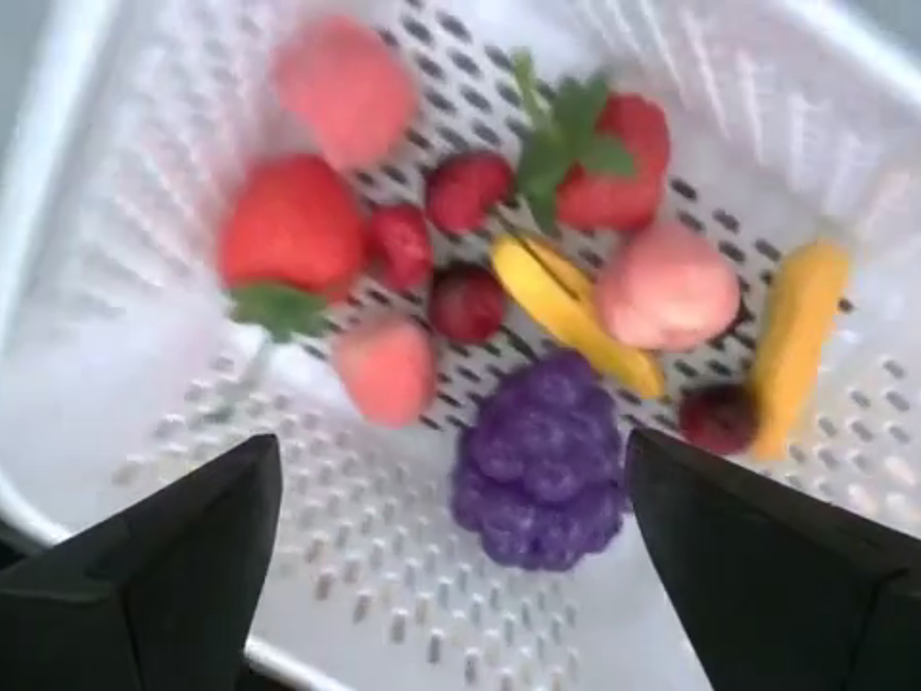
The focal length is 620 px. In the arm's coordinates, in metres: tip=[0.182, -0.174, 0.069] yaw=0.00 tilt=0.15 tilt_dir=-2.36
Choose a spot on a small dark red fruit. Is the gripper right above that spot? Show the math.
Small dark red fruit: pixel (467, 294)
Where the gripper would land: (458, 311)
Offset right in the image ≈ 0.002 m
Offset up in the image ≈ 0.005 m
Image right, in the arm's axes = (cos(yaw), sin(yaw)) = (cos(0.00), sin(0.00)) = (1.000, 0.000)
Image up, in the arm's axes = (-sin(yaw), cos(yaw)) = (0.000, 1.000)
Move = offset right × image right + offset up × image up = 0.002 × (1.000, 0.000) + 0.005 × (0.000, 1.000) = (0.002, 0.005) m
Goal = tip + move = (0.182, -0.174) + (0.002, 0.005) = (0.184, -0.169) m
Length of the move = √(0.002² + 0.005²) = 0.005 m
Lined up (within 0.02 m)? 0.005 < 0.02, so yes
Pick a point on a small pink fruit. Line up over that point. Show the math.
Small pink fruit: pixel (380, 352)
Where the gripper would land: (458, 311)
Offset right in the image ≈ -0.021 m
Offset up in the image ≈ -0.011 m
Image right, in the arm's axes = (cos(yaw), sin(yaw)) = (cos(0.00), sin(0.00)) = (1.000, 0.000)
Image up, in the arm's axes = (-sin(yaw), cos(yaw)) = (0.000, 1.000)
Move = offset right × image right + offset up × image up = -0.021 × (1.000, 0.000) + (-0.011) × (0.000, 1.000) = (-0.021, -0.011) m
Goal = tip + move = (0.182, -0.174) + (-0.021, -0.011) = (0.161, -0.185) m
Length of the move = √((-0.021)² + (-0.011)²) = 0.024 m
Lined up to begin with (within 0.02 m)? 0.024 ≥ 0.02, so no
